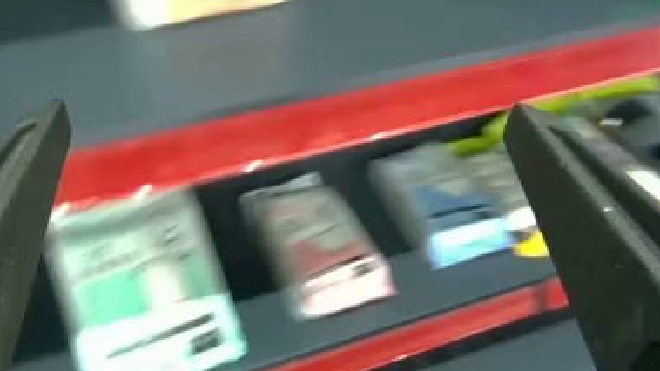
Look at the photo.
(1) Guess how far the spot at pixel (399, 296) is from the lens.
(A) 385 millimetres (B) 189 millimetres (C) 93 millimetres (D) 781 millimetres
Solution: (D) 781 millimetres
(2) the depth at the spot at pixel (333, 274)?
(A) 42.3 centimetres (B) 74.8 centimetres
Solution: (B) 74.8 centimetres
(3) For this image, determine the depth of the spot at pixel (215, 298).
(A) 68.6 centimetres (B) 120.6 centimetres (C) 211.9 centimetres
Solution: (A) 68.6 centimetres
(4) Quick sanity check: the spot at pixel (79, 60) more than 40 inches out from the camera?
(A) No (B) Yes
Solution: (A) No
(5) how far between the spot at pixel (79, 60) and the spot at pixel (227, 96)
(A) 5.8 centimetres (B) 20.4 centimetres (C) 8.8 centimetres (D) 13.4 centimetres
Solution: (D) 13.4 centimetres
